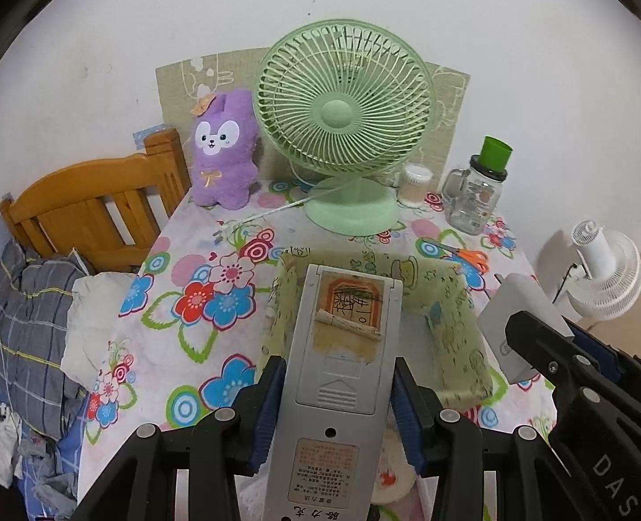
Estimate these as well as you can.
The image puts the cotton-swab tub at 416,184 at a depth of 18.8 inches.
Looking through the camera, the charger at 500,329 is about 5.0 inches away.
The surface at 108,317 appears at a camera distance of 15.1 inches.
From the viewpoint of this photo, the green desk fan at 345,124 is 10.9 inches away.
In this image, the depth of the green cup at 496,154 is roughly 14.0 inches.
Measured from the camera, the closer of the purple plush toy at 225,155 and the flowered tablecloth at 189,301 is the flowered tablecloth.
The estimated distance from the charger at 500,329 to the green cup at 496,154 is 14.4 inches.
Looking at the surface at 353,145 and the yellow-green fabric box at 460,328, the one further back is the surface at 353,145.
